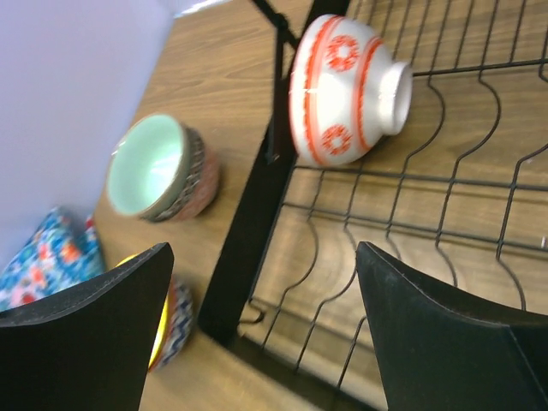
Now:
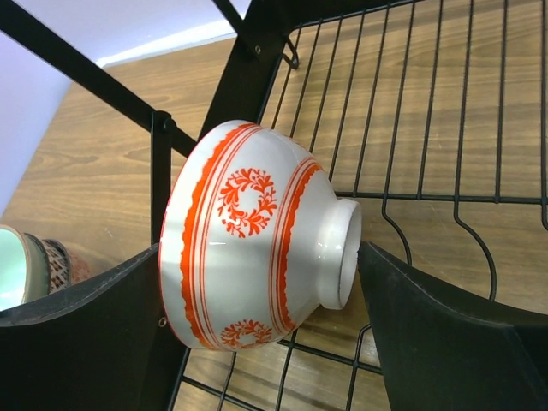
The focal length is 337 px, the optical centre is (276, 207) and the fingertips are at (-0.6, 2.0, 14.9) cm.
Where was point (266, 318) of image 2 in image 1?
[350, 126]
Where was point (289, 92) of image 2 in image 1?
[362, 13]
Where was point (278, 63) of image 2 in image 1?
out of view
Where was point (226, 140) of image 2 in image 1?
[328, 22]
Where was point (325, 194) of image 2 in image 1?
[387, 57]
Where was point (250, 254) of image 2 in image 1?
[343, 81]
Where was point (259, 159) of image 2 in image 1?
[348, 31]
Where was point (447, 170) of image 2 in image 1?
[480, 56]
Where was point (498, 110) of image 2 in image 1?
[521, 9]
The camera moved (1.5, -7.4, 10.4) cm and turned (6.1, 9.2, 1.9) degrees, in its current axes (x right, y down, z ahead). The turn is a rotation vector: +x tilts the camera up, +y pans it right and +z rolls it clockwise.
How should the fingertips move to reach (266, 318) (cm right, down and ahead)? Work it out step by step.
Match in image 1: (350, 126)
Lens distortion: small
With the camera's turn undone = (350, 126) rotated by (-6.1, -9.2, -1.9) degrees = (292, 163)
Shift in y = 163 - 318 = -155 px
Pixels from centre = 163 - 207 = -44 px
Depth = (focal length · move down - pixels from centre · move ahead) / shift = (337 · (-7.4) - (-44) · 10.4) / (-155) = (-2493.8 - (-457.6)) / (-155) = -2036.2 / (-155) = 13.1 cm
Right of the camera = (x - centre x) · depth / focal length = (266 - 276) · 13.1 / 337 = -0.4 cm
Down from the camera = (y - centre y) · depth / focal length = (318 - 207) · 13.1 / 337 = 4.3 cm
Offset = (right, down, depth) - fingertips = (-0.4, 4.3, 13.1) - (-0.6, 2.0, 14.9) = (0.2, 2.3, -1.8) cm
Between the fingers? maybe
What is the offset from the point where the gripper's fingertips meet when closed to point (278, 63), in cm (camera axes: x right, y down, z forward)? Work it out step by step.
Match in image 1: out of view, so can't triangulate
Depth by eye ≈ 27.1 cm
Right of the camera = (x - centre x) · depth / focal length = (278 - 276) · 27.1 / 337 = 0.2 cm
Down from the camera = (y - centre y) · depth / focal length = (63 - 207) · 27.1 / 337 = -11.6 cm
Offset = (right, down, depth) - fingertips = (0.2, -11.6, 27.1) - (-0.6, 2.0, 14.9) = (0.8, -13.6, 12.2) cm
Between the fingers? no
